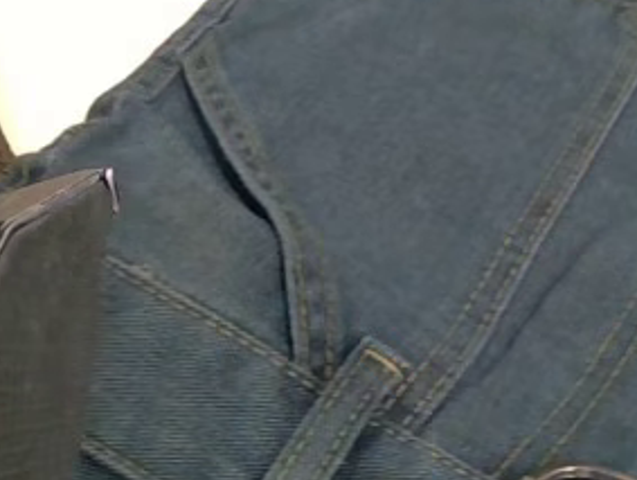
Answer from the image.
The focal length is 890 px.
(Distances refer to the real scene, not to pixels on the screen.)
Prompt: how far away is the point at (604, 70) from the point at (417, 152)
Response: 2.7 in or so.

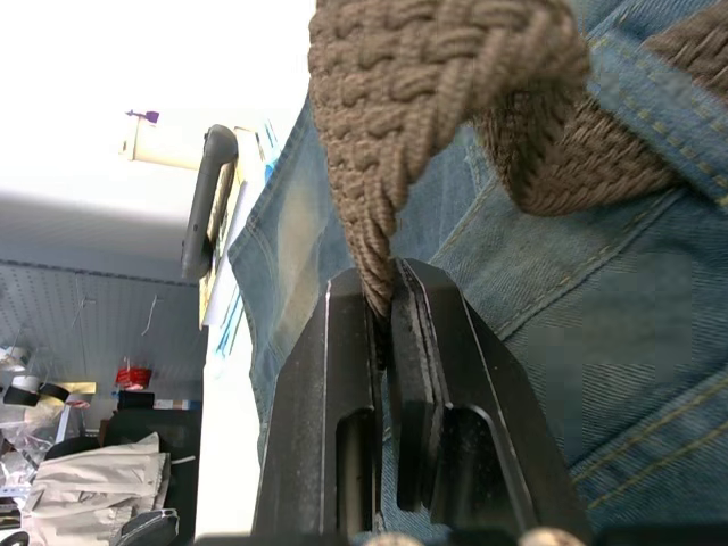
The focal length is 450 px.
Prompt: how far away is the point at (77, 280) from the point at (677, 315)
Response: 41.5 in or so.

